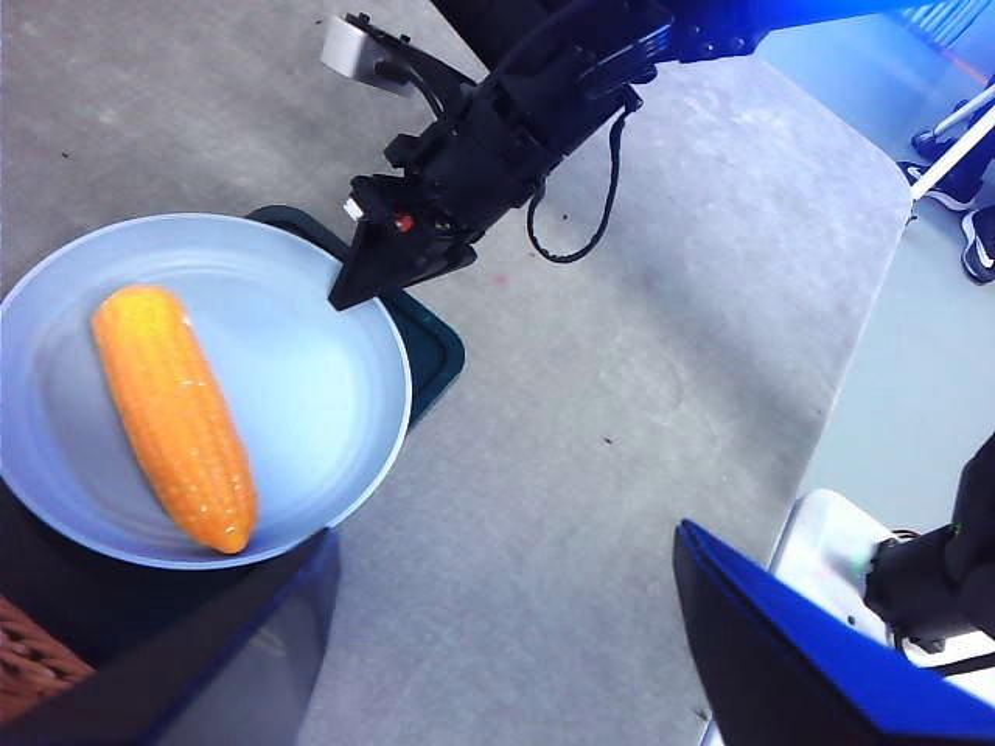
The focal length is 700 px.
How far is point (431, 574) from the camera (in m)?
0.375
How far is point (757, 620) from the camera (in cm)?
8.8
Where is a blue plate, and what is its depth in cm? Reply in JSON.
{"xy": [316, 376], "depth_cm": 40.3}
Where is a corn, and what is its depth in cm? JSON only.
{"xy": [167, 395], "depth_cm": 33.0}
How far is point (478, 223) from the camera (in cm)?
35.9
